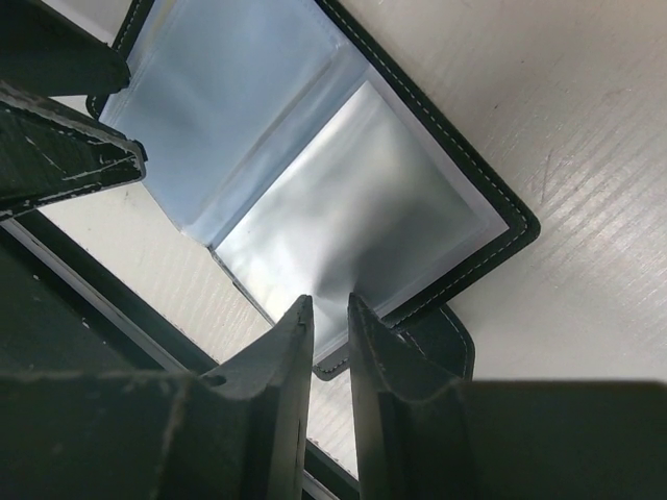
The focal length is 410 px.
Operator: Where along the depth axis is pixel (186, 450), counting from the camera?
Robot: 1.2in
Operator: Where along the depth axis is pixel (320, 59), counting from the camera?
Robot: 4.9in
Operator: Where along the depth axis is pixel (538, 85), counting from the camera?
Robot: 4.5in
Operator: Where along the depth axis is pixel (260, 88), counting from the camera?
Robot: 5.3in
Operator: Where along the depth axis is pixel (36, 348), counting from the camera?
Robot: 9.3in
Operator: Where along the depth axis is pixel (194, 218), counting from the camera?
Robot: 6.3in
